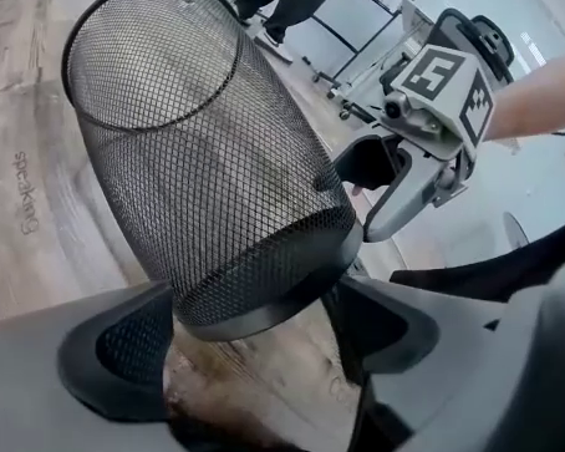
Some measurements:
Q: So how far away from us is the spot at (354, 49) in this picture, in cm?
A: 107.3 cm.
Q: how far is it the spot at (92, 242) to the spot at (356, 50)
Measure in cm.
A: 187.5 cm.
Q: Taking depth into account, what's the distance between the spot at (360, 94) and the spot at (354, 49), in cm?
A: 38.3 cm.
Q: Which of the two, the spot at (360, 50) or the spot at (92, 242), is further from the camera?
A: The spot at (360, 50).
